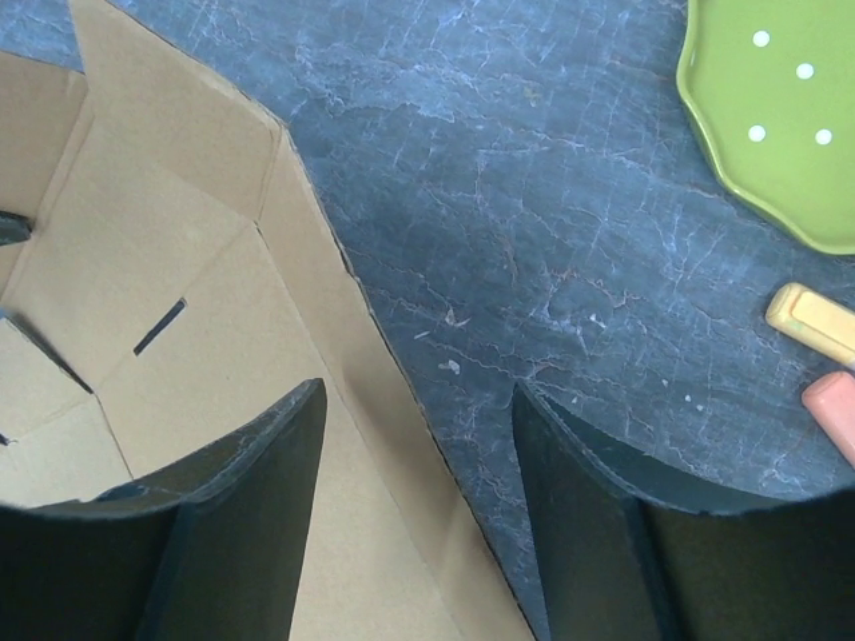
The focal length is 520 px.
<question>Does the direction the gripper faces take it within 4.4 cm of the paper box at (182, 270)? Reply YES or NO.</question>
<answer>NO</answer>
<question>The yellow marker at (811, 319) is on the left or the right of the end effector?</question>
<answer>My answer: right.</answer>
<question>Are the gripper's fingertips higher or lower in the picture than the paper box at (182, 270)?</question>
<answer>In the picture, the gripper's fingertips appear lower than the paper box at (182, 270).</answer>
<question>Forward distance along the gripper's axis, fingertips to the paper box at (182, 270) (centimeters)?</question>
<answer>The paper box at (182, 270): 7.1 cm.</answer>
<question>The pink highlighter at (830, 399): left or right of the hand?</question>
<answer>Right, judging by the image.</answer>
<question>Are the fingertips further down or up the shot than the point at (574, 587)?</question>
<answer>The fingertips are further up in the shot.</answer>
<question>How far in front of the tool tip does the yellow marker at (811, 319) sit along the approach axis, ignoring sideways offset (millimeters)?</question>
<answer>73 mm from the fingertips.</answer>
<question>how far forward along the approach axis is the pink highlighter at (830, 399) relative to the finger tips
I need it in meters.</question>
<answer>The pink highlighter at (830, 399): 0.044 m.</answer>
